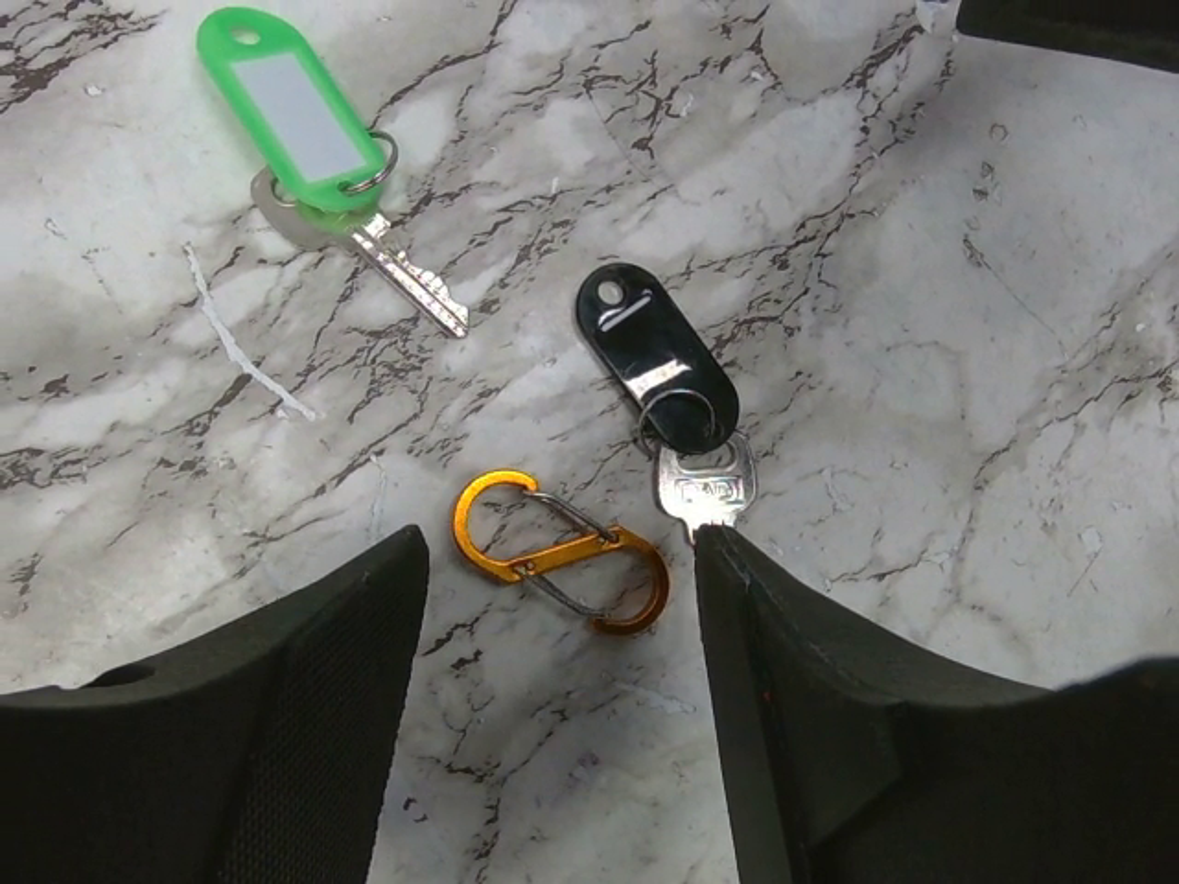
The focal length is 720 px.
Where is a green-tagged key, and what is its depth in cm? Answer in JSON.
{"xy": [280, 91], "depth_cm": 14.6}
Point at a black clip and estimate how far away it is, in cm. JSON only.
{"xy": [636, 330], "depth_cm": 16.4}
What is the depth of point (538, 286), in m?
0.163
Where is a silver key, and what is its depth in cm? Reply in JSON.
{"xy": [361, 231], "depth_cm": 15.2}
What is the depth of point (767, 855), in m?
0.092
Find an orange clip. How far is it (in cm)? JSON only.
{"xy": [529, 566], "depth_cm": 15.5}
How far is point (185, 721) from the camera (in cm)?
5.9
